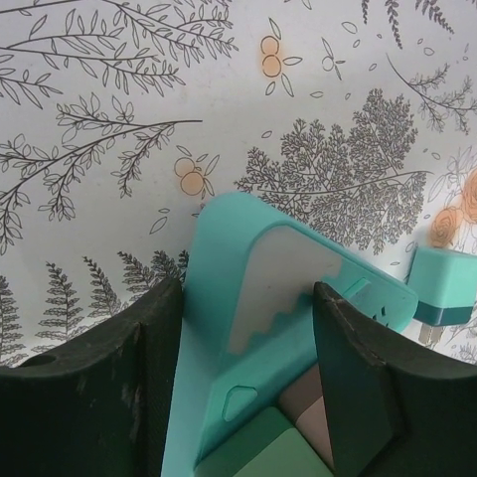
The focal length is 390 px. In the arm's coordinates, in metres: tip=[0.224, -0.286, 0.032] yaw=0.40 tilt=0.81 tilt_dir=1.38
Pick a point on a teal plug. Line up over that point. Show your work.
Teal plug: at (445, 275)
Going straight down, the gripper lands at: (244, 288)
Gap right in the picture ≈ 0.139 m
Gap up in the picture ≈ -0.020 m, ignoring height (the point only appears above the landing spot because of the viewpoint)
Picture right, in the arm's axes = (cos(yaw), sin(yaw)) = (cos(0.40), sin(0.40)) = (0.921, 0.389)
Picture up, in the arm's axes = (-sin(yaw), cos(yaw)) = (-0.389, 0.921)
Move = gap right × picture right + gap up × picture up = 0.139 × (0.921, 0.389) + (-0.020) × (-0.389, 0.921) = (0.136, 0.036) m
Target = tip + move = (0.224, -0.286) + (0.136, 0.036) = (0.360, -0.250) m
Length of the move = √(0.136² + 0.036²) = 0.141 m
Lined up before moving (within 0.02 m)? 0.141 ≥ 0.02, so no
